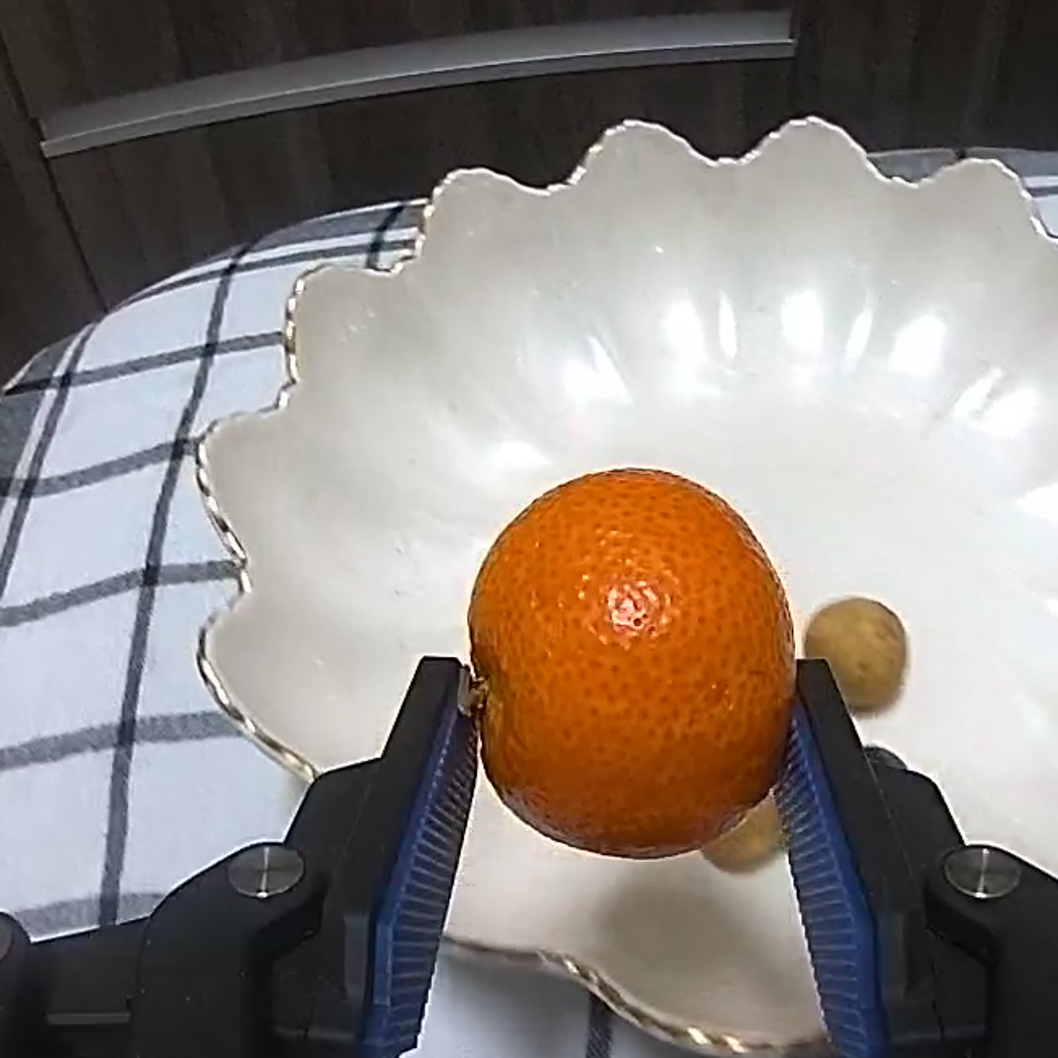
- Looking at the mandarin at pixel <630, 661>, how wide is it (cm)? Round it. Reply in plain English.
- From the image, the width of the mandarin at pixel <630, 661> is estimated at 4 centimetres.
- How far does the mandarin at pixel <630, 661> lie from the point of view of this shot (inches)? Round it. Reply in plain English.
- In this image, the depth of the mandarin at pixel <630, 661> is roughly 4 inches.
